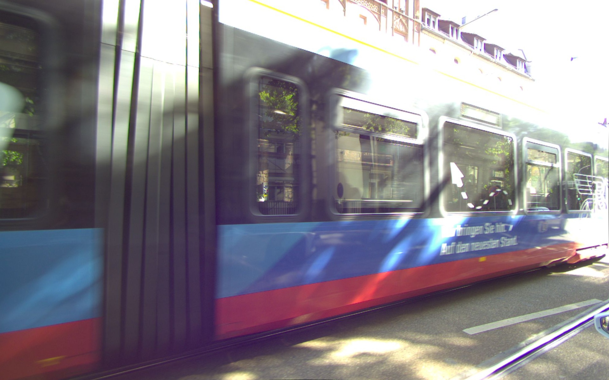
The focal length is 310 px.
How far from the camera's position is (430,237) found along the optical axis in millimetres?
3907

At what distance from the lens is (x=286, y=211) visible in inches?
114

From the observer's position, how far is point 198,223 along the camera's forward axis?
2.49 meters

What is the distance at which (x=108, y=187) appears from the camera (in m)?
2.06

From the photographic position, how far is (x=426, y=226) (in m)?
3.88

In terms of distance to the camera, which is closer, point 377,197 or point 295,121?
point 295,121

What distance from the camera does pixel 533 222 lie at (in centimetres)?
555

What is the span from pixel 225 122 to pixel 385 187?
2.35 m

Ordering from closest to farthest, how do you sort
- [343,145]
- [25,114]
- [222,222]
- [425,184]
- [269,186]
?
1. [25,114]
2. [222,222]
3. [269,186]
4. [343,145]
5. [425,184]

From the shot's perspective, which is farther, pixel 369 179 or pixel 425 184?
pixel 425 184

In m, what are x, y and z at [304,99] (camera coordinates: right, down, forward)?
(-0.02, -0.83, 2.91)

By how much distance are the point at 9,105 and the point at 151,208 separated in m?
0.94

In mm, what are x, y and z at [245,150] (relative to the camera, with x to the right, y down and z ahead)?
(-534, -348, 2730)

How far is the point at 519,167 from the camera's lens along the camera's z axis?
5.46m

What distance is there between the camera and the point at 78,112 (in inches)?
78.7

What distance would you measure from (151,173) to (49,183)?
59 cm

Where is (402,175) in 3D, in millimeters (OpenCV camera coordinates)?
(2302, -391, 7506)

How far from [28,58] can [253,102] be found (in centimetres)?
150

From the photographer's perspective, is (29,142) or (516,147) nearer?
(29,142)

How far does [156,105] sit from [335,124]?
1.74 m

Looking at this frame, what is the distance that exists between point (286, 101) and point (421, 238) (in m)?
2.35

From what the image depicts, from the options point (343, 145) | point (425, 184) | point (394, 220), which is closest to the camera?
point (343, 145)

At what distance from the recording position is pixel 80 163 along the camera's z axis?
78.0 inches
